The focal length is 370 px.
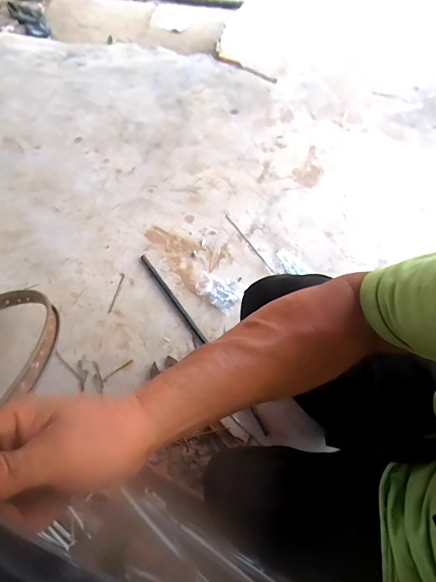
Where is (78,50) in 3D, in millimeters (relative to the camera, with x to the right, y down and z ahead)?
(-614, -1058, 1619)

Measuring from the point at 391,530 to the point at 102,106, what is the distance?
1.497m

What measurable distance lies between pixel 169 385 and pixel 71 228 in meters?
0.953

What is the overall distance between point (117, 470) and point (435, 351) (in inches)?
10.04

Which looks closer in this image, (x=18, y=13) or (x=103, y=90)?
(x=103, y=90)

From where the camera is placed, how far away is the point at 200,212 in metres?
1.106

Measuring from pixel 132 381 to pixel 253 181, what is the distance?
2.261 ft

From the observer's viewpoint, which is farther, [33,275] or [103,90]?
[103,90]

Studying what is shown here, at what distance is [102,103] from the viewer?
4.551 feet

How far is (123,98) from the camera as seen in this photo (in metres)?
1.358

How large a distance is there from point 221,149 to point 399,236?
619mm

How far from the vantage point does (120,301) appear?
959mm

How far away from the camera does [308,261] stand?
1017 millimetres

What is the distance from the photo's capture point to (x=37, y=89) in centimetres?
138.6

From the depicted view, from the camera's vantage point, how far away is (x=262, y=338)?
31.7cm

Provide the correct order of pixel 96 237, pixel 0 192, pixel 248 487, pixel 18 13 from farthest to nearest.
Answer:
pixel 18 13
pixel 0 192
pixel 96 237
pixel 248 487

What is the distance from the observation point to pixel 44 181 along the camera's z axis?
3.988 feet

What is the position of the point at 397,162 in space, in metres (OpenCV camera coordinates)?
(0.557, -0.398, 1.140)

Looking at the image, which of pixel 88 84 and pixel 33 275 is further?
pixel 88 84

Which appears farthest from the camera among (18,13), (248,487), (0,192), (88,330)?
(18,13)

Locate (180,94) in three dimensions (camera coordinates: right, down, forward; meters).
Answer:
(-0.141, -0.739, 1.385)

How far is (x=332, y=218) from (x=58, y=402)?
97.5 centimetres

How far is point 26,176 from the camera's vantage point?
1253mm
